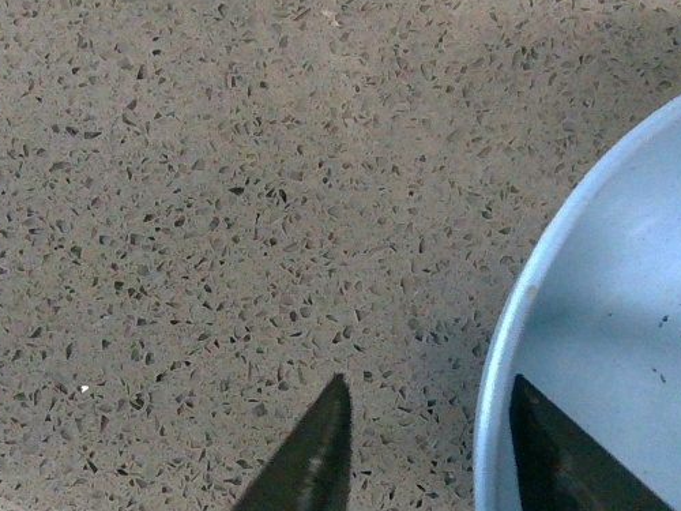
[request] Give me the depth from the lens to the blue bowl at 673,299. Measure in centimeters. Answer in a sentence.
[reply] From where the picture was taken, the blue bowl at 673,299 is about 12.6cm away.
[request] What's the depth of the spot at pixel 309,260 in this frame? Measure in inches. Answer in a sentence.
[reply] The estimated depth of the spot at pixel 309,260 from the camera is 5.2in.
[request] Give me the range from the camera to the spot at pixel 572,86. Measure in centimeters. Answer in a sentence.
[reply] The distance between the lens and the spot at pixel 572,86 is 14.0cm.
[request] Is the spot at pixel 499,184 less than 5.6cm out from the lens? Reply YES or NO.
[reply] NO
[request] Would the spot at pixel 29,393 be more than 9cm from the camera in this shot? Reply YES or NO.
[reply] YES
